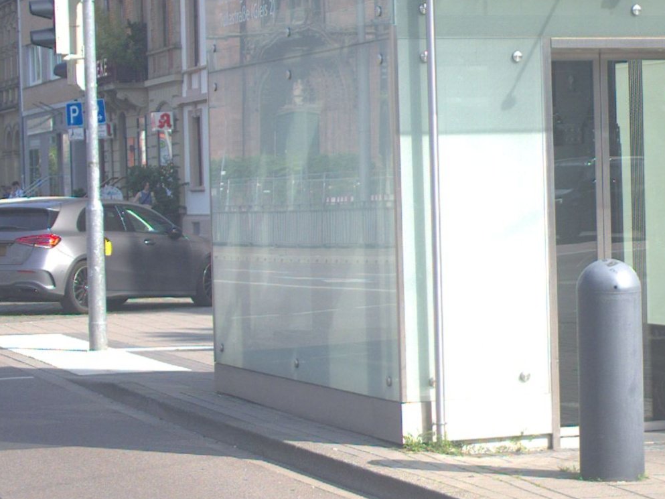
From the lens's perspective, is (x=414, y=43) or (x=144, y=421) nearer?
(x=414, y=43)

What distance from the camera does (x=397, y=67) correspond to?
39.5 ft

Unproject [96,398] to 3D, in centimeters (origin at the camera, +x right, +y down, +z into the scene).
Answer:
(-176, 110, 1716)

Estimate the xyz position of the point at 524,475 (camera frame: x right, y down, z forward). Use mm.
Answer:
(1003, 1175, 12006)

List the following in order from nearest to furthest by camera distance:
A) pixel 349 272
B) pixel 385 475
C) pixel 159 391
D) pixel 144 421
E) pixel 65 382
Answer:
pixel 385 475 → pixel 349 272 → pixel 144 421 → pixel 159 391 → pixel 65 382

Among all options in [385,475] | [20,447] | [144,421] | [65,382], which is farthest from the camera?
[65,382]

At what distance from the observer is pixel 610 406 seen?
10.5 m

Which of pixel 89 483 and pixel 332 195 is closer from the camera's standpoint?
pixel 89 483

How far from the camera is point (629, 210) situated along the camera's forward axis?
41.5 feet

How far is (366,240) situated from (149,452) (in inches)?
84.3

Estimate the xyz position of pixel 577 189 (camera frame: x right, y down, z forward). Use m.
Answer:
(1.30, -0.32, 12.09)

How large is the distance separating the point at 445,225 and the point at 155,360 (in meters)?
9.49

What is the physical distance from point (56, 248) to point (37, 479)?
15282 mm

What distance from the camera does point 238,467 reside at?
12.9 m

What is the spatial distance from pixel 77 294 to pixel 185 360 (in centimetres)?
684

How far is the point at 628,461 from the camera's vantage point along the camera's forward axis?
1038 centimetres

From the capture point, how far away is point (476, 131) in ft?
39.1

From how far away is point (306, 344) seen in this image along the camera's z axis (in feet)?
44.8

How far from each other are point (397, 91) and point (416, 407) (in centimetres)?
164

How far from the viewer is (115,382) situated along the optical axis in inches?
728

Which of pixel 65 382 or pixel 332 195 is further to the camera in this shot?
pixel 65 382

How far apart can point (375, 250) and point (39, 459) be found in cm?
256

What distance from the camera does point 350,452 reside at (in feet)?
41.5
